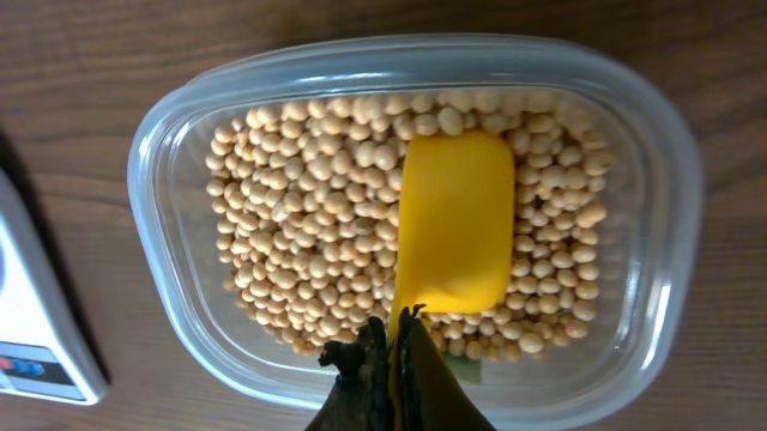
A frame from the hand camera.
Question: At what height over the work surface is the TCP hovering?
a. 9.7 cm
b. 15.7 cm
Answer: a. 9.7 cm

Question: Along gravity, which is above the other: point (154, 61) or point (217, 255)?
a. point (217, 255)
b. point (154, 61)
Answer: a. point (217, 255)

